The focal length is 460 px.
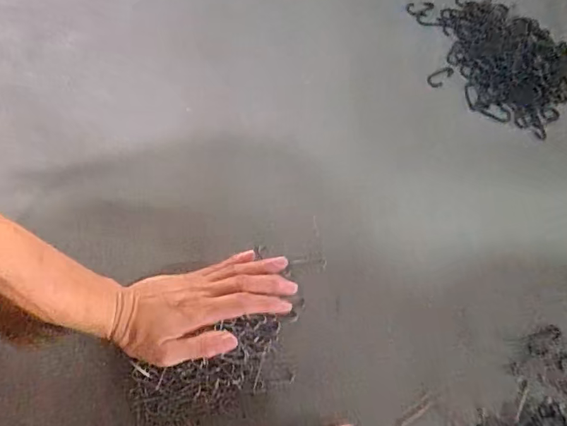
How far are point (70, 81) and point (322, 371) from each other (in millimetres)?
410

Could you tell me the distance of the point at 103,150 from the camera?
1.579 ft

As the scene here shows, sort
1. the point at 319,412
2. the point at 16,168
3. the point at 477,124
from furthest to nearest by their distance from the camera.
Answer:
the point at 477,124, the point at 16,168, the point at 319,412

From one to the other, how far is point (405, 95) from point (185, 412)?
16.13 inches

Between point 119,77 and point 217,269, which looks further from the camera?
point 119,77

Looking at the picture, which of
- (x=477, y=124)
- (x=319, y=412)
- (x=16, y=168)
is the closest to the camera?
(x=319, y=412)

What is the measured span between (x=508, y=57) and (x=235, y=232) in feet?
1.281

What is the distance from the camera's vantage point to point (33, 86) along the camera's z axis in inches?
19.96

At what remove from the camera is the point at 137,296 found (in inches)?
14.92

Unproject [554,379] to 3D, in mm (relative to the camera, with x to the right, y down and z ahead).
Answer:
(243, 150, 413)

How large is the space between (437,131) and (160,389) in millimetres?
391

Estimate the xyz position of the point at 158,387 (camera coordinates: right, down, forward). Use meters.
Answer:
(-0.105, 0.146, 0.386)

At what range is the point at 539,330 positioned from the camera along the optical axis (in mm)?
430

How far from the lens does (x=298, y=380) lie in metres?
0.400

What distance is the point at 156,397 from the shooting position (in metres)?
0.384

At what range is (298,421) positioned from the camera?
38.5 cm

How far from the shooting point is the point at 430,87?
1.789 ft

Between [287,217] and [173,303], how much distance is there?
0.150 meters

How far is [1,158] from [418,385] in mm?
462

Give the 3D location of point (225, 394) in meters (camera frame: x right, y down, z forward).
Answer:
(-0.049, 0.153, 0.388)

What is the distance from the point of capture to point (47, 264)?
12.58 inches

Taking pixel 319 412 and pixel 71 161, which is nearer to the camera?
pixel 319 412

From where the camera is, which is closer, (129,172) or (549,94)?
(129,172)
